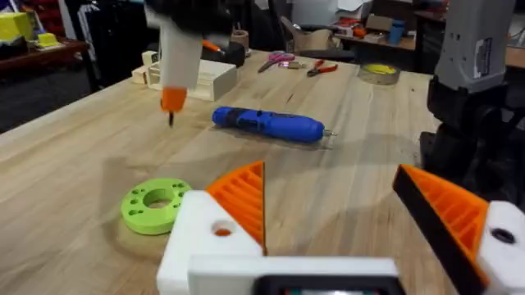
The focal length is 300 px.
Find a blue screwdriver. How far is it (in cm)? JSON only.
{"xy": [285, 126], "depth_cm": 51.4}
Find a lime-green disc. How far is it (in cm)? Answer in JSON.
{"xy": [150, 220], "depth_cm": 34.6}
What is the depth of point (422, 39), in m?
1.417
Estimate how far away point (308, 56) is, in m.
1.090
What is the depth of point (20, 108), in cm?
241.2
